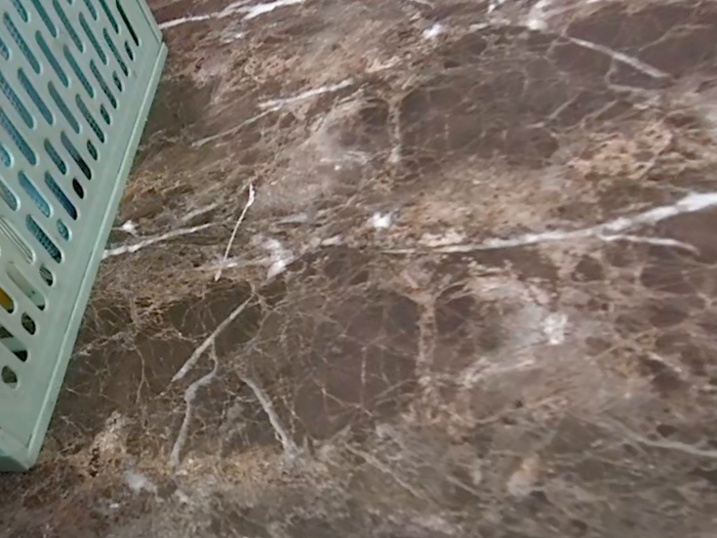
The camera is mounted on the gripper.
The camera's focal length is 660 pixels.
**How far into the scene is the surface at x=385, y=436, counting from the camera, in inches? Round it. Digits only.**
9

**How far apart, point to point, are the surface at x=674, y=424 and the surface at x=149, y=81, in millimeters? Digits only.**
298

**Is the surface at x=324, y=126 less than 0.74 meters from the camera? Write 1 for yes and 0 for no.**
1

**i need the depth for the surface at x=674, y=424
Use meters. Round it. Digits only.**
0.20

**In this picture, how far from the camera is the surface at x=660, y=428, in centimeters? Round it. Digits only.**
20

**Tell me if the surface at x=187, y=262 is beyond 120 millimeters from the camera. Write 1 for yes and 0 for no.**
1

